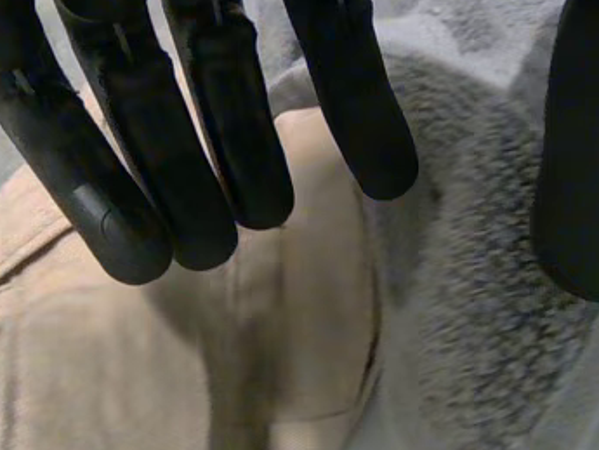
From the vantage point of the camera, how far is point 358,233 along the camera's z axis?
174 millimetres

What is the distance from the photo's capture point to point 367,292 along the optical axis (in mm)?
171

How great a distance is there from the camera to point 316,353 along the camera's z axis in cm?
16.4

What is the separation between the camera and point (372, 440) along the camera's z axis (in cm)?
16.5

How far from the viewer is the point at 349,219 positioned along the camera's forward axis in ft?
0.573

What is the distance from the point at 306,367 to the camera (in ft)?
0.534

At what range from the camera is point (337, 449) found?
0.163 m

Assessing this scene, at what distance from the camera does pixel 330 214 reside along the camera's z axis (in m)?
0.175

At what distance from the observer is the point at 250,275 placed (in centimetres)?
17.3
